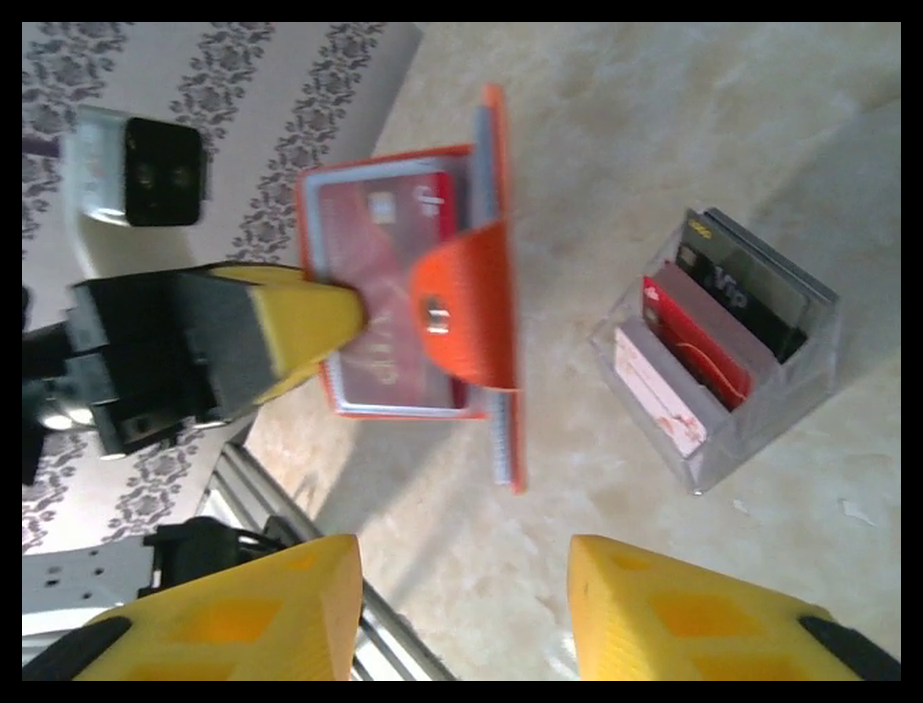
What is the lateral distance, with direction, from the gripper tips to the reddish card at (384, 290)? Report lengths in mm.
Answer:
29 mm left
